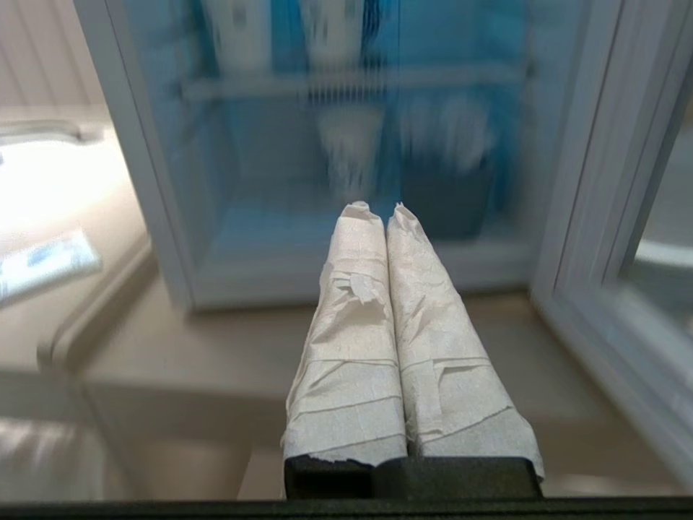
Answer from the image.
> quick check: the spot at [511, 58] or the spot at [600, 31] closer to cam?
the spot at [600, 31]
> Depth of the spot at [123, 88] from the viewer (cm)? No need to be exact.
34 cm
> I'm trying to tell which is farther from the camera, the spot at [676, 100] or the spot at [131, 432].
the spot at [131, 432]
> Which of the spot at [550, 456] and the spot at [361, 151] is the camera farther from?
the spot at [361, 151]
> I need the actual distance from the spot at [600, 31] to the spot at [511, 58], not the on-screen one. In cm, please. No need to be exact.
13 cm
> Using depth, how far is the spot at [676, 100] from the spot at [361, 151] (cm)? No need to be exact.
27 cm
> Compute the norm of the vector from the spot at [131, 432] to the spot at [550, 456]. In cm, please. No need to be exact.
38 cm
